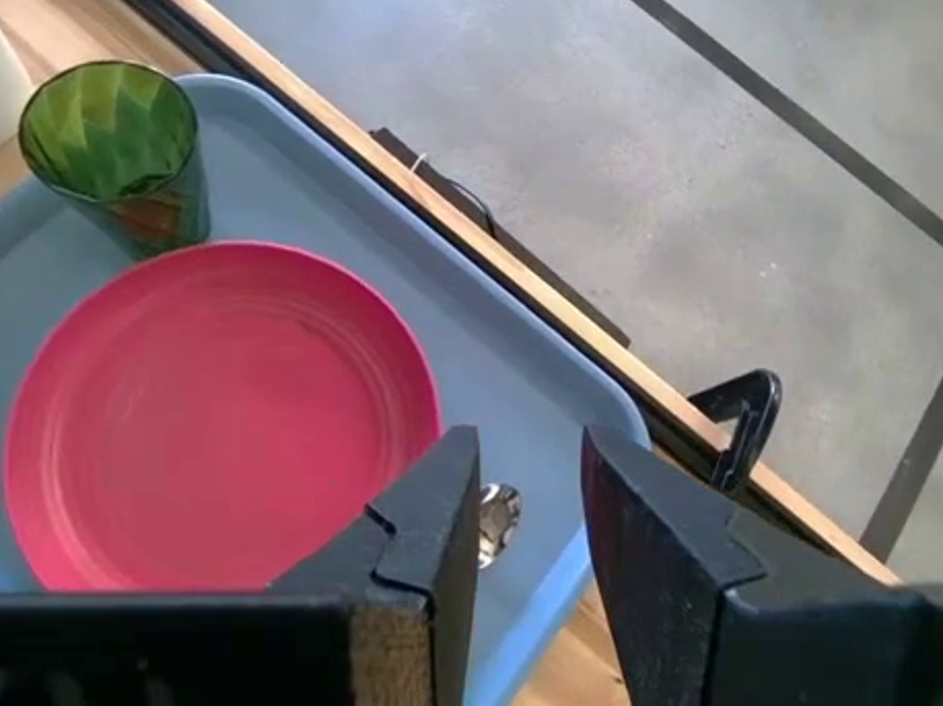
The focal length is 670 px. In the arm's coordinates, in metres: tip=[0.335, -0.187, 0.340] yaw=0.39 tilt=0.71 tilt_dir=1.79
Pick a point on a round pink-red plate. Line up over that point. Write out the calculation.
Round pink-red plate: at (225, 408)
Going straight down, the gripper lands at: (408, 540)
Gap right in the image: about -0.121 m
Gap up in the image: about 0.079 m
Image right, in the arm's axes = (cos(yaw), sin(yaw)) = (cos(0.39), sin(0.39)) = (0.925, 0.380)
Image up, in the arm's axes = (-sin(yaw), cos(yaw)) = (-0.380, 0.925)
Move = gap right * image right + gap up * image up = -0.121 * (0.925, 0.380) + 0.079 * (-0.380, 0.925) = (-0.142, 0.027) m
Goal = tip + move = (0.335, -0.187) + (-0.142, 0.027) = (0.193, -0.160) m
Distance to move = sqrt((-0.142)^2 + 0.027^2) = 0.145 m
Already lined up (within 0.02 m)? 0.145 >= 0.02, so no
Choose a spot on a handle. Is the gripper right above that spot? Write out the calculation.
Handle: at (742, 400)
Going straight down, the gripper lands at: (408, 540)
Gap right in the image: about 0.241 m
Gap up in the image: about 0.101 m
Image right, in the arm's axes = (cos(yaw), sin(yaw)) = (cos(0.39), sin(0.39)) = (0.925, 0.380)
Image up, in the arm's axes = (-sin(yaw), cos(yaw)) = (-0.380, 0.925)
Move = gap right * image right + gap up * image up = 0.241 * (0.925, 0.380) + 0.101 * (-0.380, 0.925) = (0.185, 0.185) m
Goal = tip + move = (0.335, -0.187) + (0.185, 0.185) = (0.520, -0.002) m
Distance to move = sqrt(0.185^2 + 0.185^2) = 0.262 m
Lined up (within 0.02 m)? 0.262 >= 0.02, so no
